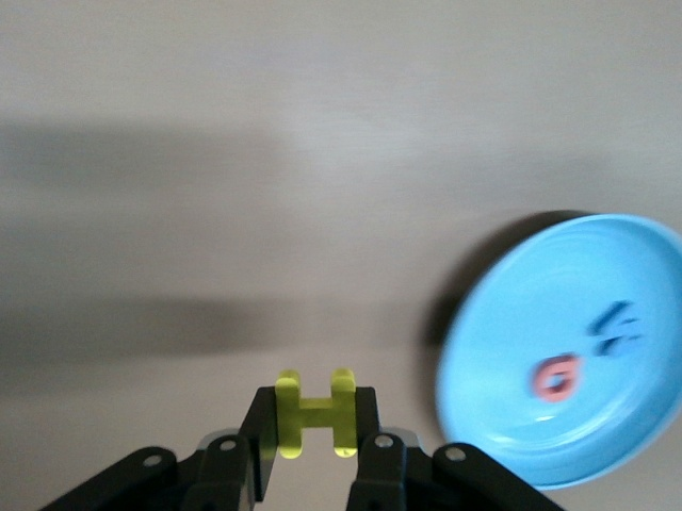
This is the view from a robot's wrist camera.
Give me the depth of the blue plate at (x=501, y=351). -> About 28.0 centimetres.
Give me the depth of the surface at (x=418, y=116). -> About 23.4 centimetres.
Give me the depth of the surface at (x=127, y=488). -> About 9.7 centimetres.
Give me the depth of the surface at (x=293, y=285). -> About 24.2 centimetres.
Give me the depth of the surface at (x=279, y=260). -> About 23.7 centimetres.
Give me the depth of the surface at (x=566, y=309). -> About 28.3 centimetres.
